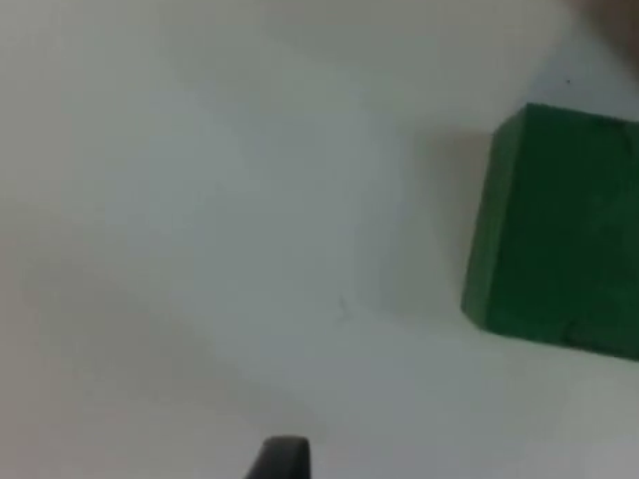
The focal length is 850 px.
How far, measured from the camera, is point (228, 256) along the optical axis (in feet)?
0.765

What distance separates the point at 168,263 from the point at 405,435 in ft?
0.263

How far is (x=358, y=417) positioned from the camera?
230 mm

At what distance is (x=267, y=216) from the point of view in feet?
0.763

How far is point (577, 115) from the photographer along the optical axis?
0.180m

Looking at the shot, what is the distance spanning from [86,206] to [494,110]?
11.5cm

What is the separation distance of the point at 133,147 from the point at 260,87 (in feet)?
0.127

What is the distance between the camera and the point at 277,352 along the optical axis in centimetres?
23.2

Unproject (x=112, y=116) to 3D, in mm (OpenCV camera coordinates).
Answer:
(-57, -34, 236)

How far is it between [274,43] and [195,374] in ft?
0.306

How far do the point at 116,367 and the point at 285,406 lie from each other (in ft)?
0.157

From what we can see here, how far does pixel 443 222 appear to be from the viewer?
229mm

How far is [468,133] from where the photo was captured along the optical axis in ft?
0.753

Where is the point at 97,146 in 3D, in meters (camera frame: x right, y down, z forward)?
(-0.061, -0.026, 0.236)

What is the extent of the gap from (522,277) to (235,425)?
0.095 m

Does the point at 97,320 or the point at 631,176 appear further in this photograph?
the point at 97,320

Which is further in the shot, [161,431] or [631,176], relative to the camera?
[161,431]

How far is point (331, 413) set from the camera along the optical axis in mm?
230

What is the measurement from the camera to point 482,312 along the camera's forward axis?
18.8cm

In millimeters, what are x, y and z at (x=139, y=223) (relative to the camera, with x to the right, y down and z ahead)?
(-50, -4, 235)
